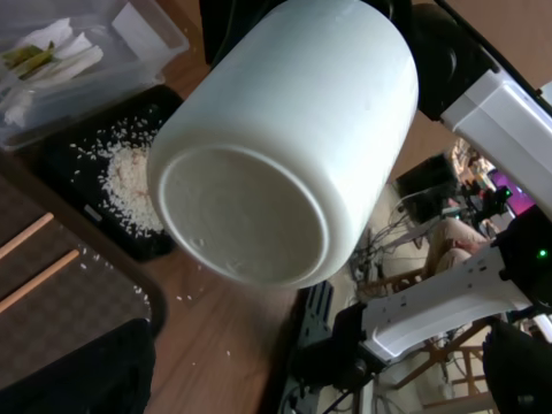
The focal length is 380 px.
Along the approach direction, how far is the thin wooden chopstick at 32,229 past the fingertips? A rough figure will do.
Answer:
Approx. 26 cm
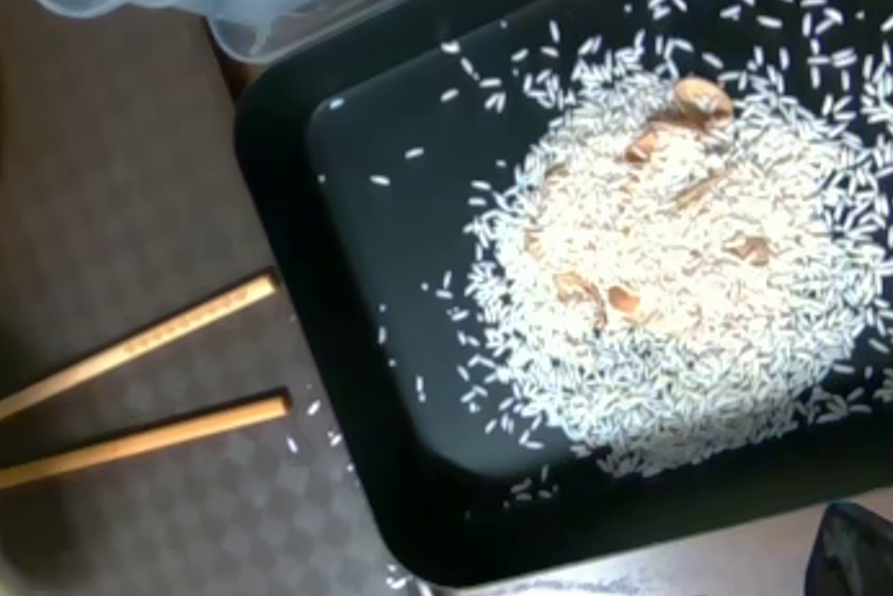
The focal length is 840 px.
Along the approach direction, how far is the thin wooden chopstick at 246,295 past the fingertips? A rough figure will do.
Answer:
Approx. 22 cm
